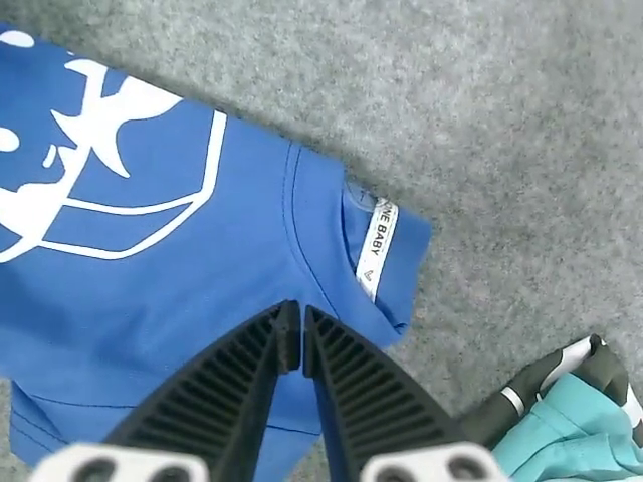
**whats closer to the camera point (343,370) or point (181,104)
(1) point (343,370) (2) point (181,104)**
(1)

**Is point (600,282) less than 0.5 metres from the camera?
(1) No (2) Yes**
(2)

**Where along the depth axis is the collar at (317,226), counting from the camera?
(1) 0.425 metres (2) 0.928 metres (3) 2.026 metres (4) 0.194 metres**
(4)

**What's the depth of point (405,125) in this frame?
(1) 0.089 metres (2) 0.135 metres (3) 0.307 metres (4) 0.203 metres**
(4)

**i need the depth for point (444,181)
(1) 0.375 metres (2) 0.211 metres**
(2)

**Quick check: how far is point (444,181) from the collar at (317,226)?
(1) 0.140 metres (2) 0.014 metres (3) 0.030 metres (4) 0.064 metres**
(4)

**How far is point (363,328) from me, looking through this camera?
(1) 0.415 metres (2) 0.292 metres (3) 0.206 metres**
(3)

